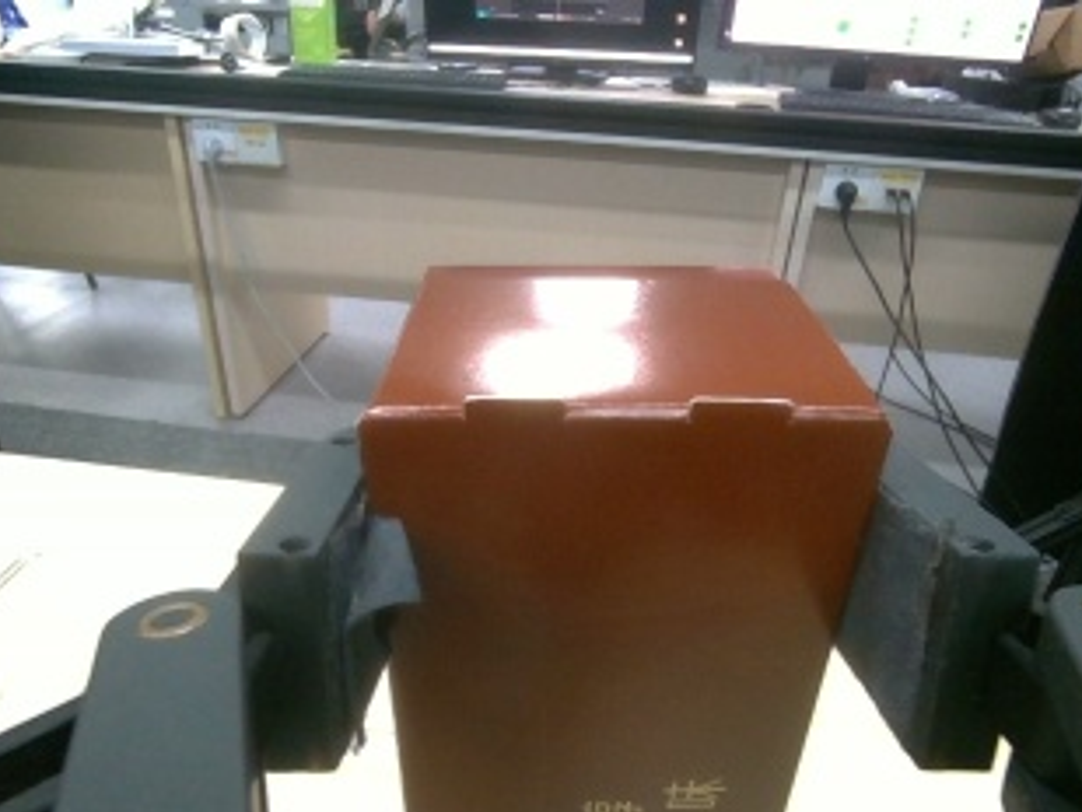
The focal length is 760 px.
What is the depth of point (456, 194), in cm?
143.3
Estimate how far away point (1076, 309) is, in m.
1.05
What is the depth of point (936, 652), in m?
0.07
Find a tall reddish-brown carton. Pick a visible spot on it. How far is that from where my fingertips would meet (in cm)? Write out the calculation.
Where the fingertips would meet: pixel (592, 481), depth ≈ 11.2 cm
Tall reddish-brown carton: pixel (628, 428), depth ≈ 6.9 cm
Ahead = object depth − fingertip depth = 6.9 − 11.2 = -4.3 cm
Right of the fingertips ≈ 0.0 cm
Down from the fingertips ≈ -0.8 cm
Total distance = √(ahead² + right² + down²) = √((-4.3)² + 0.0² + (-0.8)²) = 4.4 cm
